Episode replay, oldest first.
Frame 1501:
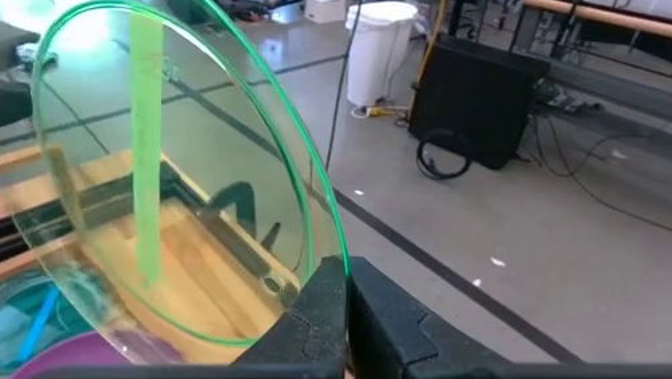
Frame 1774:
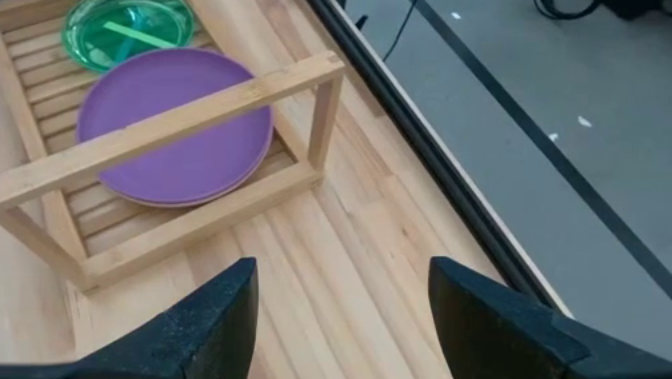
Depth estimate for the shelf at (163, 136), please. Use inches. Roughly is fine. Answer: Around 11 inches
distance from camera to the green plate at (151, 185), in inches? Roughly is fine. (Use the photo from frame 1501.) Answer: Around 6 inches
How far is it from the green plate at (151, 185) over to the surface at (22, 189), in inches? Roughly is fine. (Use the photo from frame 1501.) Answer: Around 2 inches
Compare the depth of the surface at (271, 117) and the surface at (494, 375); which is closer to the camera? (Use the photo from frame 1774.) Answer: The surface at (494, 375)
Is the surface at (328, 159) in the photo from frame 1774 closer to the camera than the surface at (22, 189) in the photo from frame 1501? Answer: No
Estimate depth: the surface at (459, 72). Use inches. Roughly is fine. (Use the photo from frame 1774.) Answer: Around 76 inches
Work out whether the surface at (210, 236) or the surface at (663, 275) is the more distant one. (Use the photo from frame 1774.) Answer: The surface at (663, 275)
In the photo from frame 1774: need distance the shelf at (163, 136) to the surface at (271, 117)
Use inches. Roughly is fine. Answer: Around 7 inches
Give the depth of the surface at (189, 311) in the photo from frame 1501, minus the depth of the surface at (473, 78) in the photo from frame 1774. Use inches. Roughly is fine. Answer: -69 inches
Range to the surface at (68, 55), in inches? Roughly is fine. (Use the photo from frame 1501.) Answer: Around 5 inches
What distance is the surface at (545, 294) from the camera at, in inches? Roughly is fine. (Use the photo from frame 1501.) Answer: Around 73 inches
